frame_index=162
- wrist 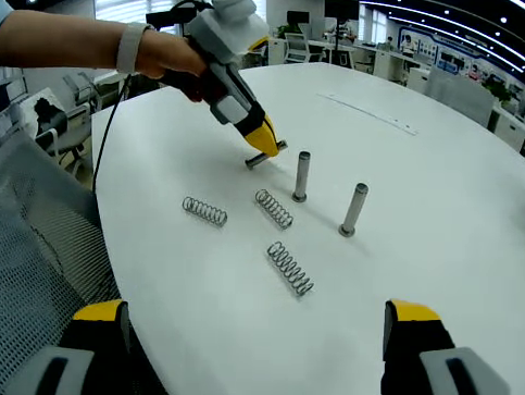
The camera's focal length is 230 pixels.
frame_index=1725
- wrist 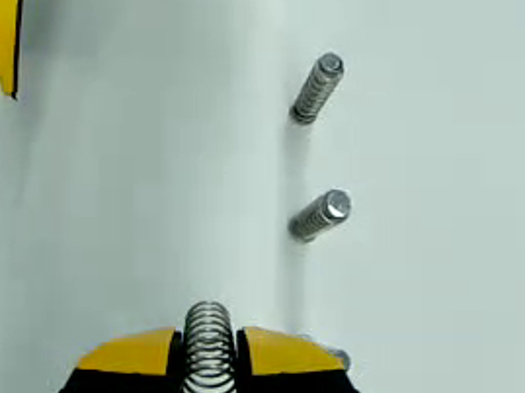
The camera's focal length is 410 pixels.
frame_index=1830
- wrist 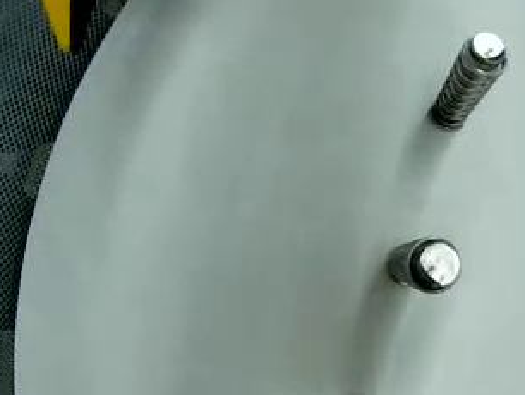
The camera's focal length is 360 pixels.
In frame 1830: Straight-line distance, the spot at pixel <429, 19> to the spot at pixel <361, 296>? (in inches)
5.7in

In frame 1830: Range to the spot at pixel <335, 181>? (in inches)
6.1in

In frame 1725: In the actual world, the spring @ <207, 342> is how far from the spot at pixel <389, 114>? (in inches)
8.0in

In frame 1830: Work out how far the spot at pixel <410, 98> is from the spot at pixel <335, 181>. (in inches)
2.1in

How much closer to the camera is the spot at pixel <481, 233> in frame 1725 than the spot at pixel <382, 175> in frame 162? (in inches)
1.9in

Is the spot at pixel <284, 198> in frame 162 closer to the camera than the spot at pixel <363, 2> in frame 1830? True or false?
false

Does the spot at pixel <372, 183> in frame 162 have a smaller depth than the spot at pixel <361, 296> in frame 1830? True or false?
false

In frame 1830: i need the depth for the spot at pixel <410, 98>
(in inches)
6.1in

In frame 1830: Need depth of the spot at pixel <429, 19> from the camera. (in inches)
6.3in

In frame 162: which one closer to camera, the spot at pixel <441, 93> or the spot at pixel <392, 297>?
the spot at pixel <392, 297>

